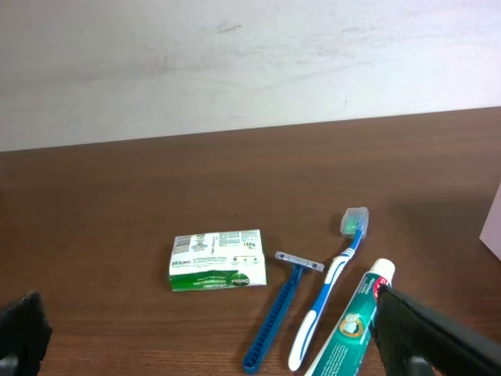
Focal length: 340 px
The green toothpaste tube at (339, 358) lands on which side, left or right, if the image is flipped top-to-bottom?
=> Right
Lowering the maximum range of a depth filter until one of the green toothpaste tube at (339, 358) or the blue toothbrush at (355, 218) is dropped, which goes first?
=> The blue toothbrush
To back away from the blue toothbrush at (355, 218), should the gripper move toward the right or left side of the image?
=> Left
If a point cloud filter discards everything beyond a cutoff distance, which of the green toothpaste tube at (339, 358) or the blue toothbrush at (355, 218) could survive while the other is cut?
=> The green toothpaste tube
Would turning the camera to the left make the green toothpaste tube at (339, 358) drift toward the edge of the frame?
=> Yes
